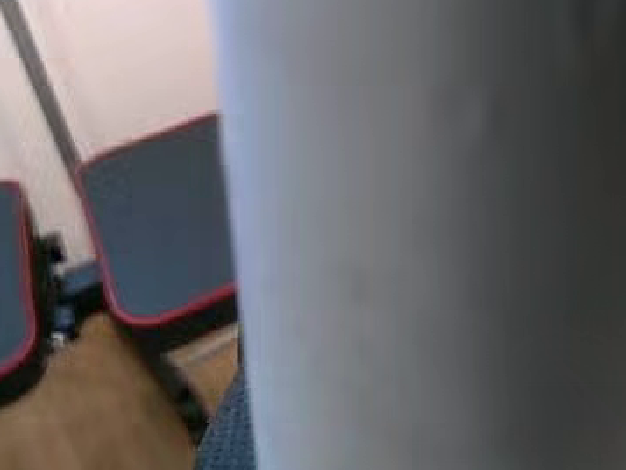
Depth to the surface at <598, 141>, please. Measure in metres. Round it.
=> 0.06 m.
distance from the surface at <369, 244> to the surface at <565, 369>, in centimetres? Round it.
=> 2 cm.
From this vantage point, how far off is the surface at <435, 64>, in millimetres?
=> 55 mm.
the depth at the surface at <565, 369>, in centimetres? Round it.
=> 7 cm.
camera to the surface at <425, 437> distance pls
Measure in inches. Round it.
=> 3 in.
